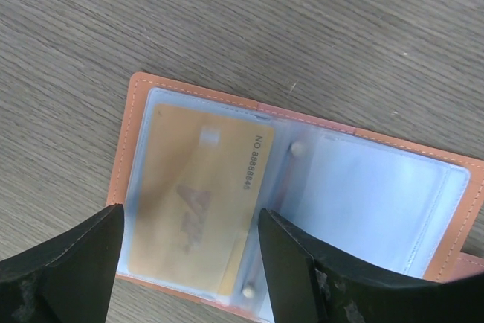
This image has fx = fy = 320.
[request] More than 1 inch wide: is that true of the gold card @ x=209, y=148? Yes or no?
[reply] Yes
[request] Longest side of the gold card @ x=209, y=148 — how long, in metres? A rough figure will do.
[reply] 0.09 metres
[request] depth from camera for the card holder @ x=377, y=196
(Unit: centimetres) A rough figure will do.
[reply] 14 centimetres
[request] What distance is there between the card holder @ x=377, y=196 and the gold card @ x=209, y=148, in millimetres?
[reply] 76 millimetres
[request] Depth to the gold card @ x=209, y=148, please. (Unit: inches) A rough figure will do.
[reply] 6 inches
